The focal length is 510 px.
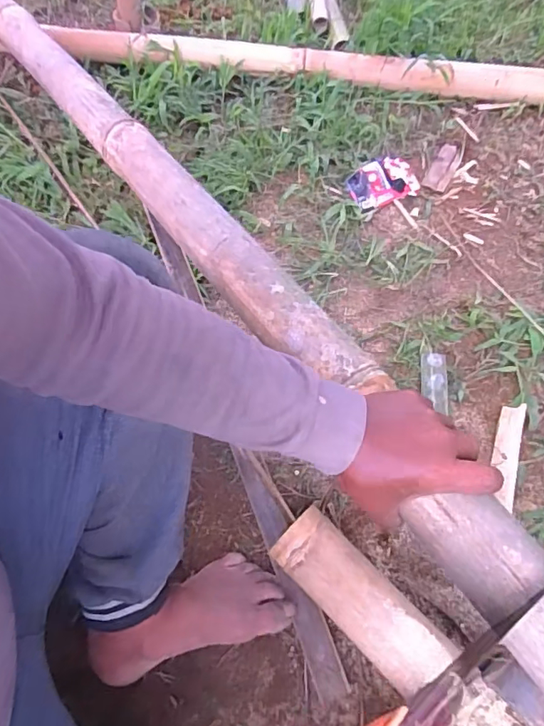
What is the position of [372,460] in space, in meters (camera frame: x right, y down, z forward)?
(0.080, 0.078, 0.405)

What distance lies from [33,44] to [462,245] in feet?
2.71

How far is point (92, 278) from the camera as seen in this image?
0.991ft

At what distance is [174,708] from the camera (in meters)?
0.55

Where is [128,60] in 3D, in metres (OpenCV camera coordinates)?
(-0.296, -0.623, 1.051)

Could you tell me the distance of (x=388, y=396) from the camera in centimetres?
43.3

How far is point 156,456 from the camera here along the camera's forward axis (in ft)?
1.48

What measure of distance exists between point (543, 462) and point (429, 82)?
780 mm

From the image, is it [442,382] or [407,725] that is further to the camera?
[442,382]

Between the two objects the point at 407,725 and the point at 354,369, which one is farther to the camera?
the point at 354,369

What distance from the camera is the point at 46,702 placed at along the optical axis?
0.39 meters

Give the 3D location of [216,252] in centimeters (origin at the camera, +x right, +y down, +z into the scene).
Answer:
(-6.2, -12.3, 56.8)

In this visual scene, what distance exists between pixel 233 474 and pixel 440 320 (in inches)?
15.06

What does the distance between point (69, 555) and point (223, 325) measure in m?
0.25

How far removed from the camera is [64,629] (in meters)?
0.59

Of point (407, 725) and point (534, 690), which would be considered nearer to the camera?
point (407, 725)

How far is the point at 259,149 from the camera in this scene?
94.7 centimetres

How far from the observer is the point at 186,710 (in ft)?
1.79

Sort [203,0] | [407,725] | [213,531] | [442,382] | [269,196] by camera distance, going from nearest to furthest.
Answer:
[407,725], [213,531], [442,382], [269,196], [203,0]

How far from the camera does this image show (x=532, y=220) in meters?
0.88

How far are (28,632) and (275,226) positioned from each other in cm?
69.2

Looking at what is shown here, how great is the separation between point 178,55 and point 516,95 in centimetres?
68.7

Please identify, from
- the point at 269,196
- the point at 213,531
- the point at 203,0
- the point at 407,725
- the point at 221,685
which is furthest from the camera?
the point at 203,0
